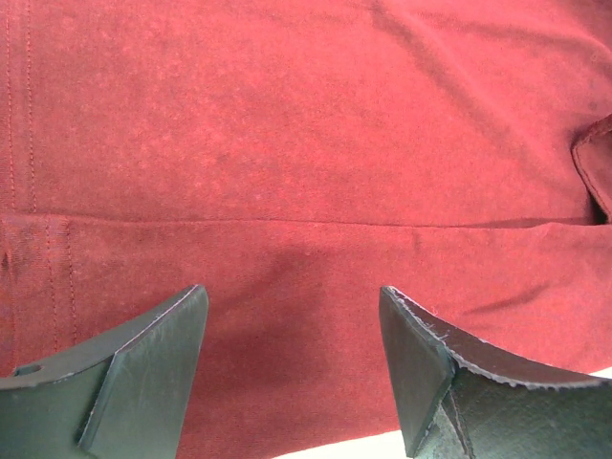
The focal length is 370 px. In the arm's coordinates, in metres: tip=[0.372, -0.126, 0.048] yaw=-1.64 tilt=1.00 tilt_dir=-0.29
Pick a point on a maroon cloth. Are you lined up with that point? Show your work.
Maroon cloth: pixel (294, 157)
Where the gripper would land, going straight down: (269, 290)
Error right in the picture ~ 0.011 m
Error up in the picture ~ 0.069 m
Picture right, in the arm's axes = (cos(yaw), sin(yaw)) = (cos(-1.64), sin(-1.64)) = (-0.069, -0.998)
Picture up, in the arm's axes = (-sin(yaw), cos(yaw)) = (0.998, -0.069)
Move = error right * picture right + error up * picture up = 0.011 * (-0.069, -0.998) + 0.069 * (0.998, -0.069) = (0.068, -0.016) m
New position = tip + move = (0.372, -0.126) + (0.068, -0.016) = (0.440, -0.142) m
Distance to move = sqrt(0.068**2 + (-0.016)**2) = 0.070 m
Lined up (within 0.02 m)? 0.070 >= 0.02, so no
